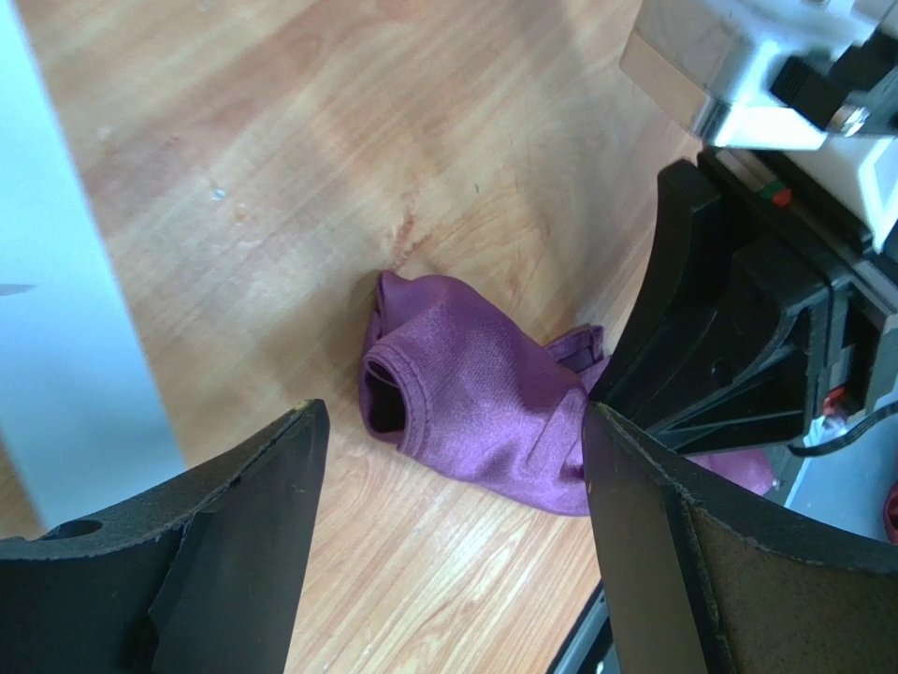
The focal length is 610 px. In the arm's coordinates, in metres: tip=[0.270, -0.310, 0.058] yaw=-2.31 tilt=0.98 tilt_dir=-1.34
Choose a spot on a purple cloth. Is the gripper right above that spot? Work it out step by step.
Purple cloth: at (471, 394)
Spot straight below the gripper: (369, 393)
Gap right in the picture ≈ 0.025 m
Gap up in the picture ≈ 0.000 m
Picture right, in the arm's axes = (cos(yaw), sin(yaw)) = (cos(-2.31), sin(-2.31)) = (-0.674, -0.739)
Picture up, in the arm's axes = (-sin(yaw), cos(yaw)) = (0.739, -0.674)
Move = gap right × picture right + gap up × picture up = 0.025 × (-0.674, -0.739) + 0.000 × (0.739, -0.674) = (-0.017, -0.018) m
Goal = tip + move = (0.270, -0.310) + (-0.017, -0.018) = (0.253, -0.328) m
Length of the move = √((-0.017)² + (-0.018)²) = 0.025 m
Lined up (within 0.02 m)? 0.025 ≥ 0.02, so no
